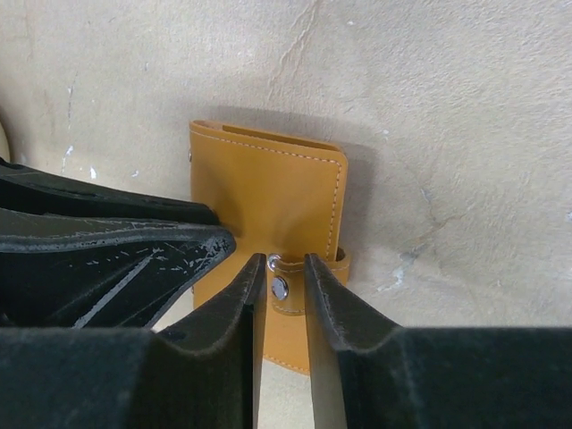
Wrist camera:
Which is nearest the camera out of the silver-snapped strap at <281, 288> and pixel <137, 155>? Of the silver-snapped strap at <281, 288> and pixel <137, 155>, the one in front from the camera's view is the silver-snapped strap at <281, 288>.
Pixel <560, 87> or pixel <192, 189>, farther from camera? Between pixel <560, 87> and pixel <192, 189>, the one lying at greater depth is pixel <192, 189>.
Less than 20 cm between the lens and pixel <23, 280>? Yes
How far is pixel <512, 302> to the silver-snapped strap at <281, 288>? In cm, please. distance from pixel <512, 302> to the silver-snapped strap at <281, 288> is roughly 8.8 cm
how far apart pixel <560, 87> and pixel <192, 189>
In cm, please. Measured in 3D, the distance from pixel <560, 87> to pixel <192, 189> is 14.4 cm.
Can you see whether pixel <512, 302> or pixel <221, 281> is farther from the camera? In this photo, of pixel <512, 302> and pixel <221, 281>, the more distant one is pixel <221, 281>.
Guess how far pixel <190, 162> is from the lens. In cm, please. The camera depth at pixel <190, 162> is 17.6 cm.
